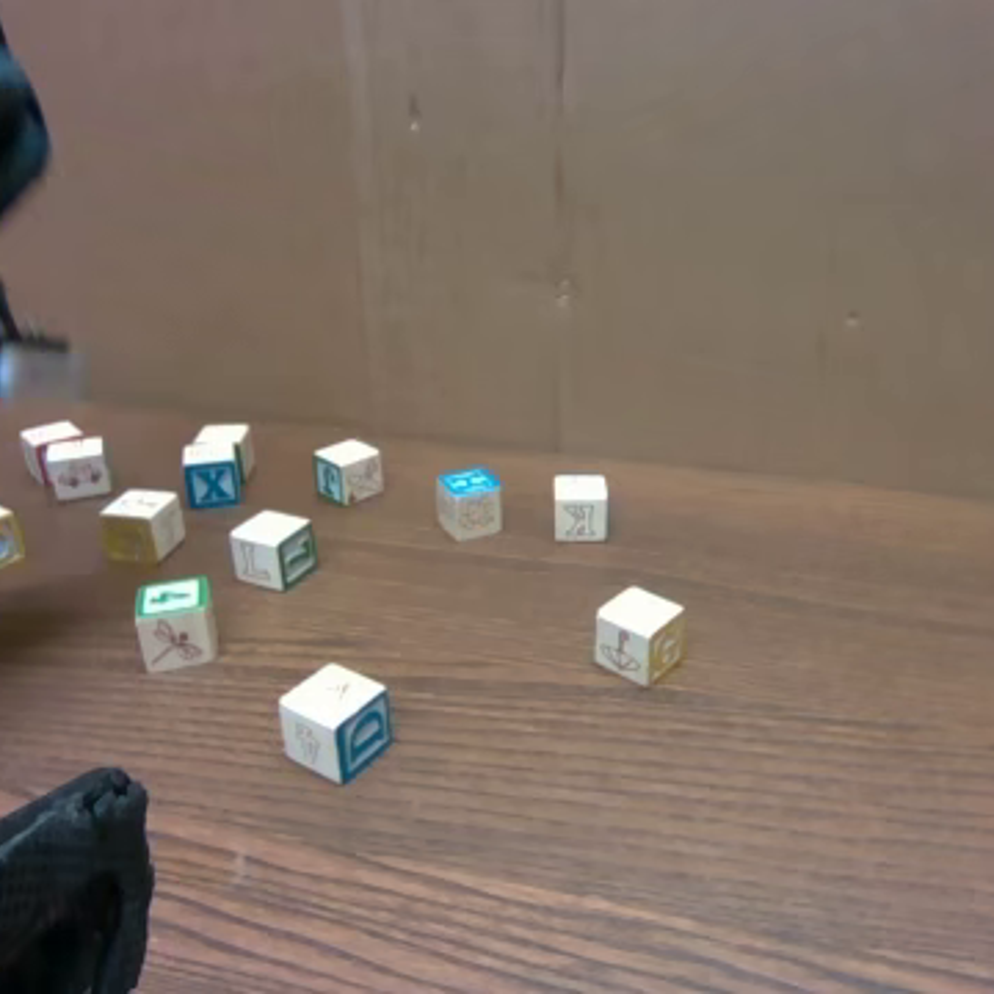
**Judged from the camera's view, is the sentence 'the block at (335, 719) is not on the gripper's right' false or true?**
True.

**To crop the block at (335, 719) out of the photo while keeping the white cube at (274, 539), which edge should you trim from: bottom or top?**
Bottom.

